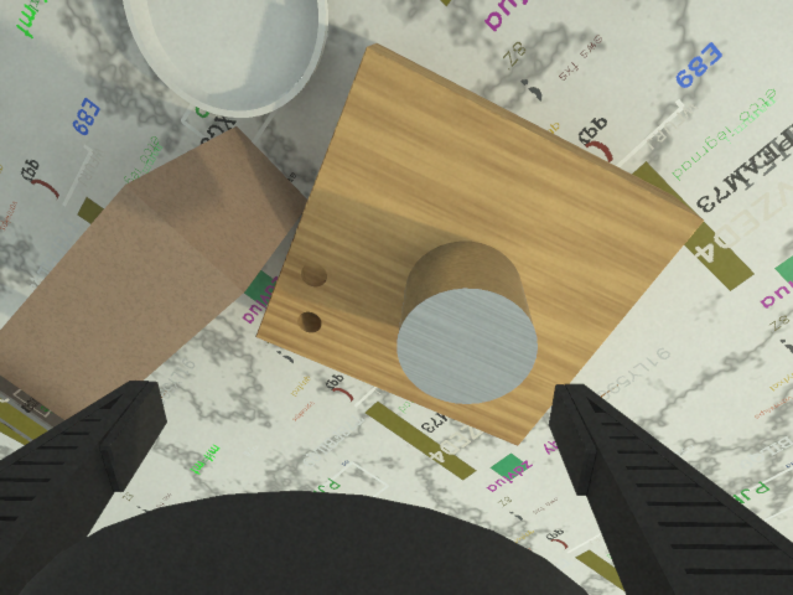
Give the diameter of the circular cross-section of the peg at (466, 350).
4.9 centimeters
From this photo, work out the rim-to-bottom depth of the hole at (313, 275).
0.4 centimeters
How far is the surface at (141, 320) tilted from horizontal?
0 deg
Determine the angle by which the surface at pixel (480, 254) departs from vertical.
0 deg
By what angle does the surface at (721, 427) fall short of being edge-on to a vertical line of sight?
90 deg
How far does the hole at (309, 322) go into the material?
1.4 centimeters
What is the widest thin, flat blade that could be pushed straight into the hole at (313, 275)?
1.1 centimeters
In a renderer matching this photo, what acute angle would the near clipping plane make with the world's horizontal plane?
29 deg
